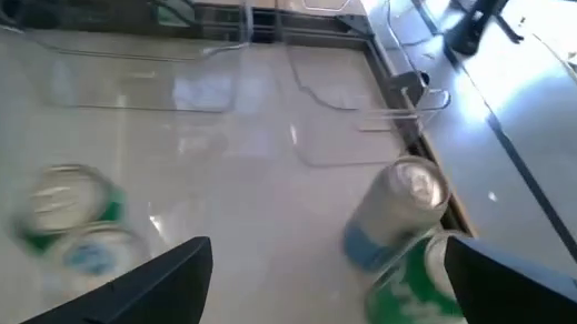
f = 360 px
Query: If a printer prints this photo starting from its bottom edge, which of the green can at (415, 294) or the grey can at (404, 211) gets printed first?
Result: the green can
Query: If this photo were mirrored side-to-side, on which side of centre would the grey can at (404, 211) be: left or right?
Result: left
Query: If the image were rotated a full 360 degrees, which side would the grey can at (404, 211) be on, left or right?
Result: right
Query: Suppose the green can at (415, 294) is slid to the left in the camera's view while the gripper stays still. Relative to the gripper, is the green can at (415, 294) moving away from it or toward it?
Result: toward it
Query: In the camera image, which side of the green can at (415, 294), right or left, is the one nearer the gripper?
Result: left
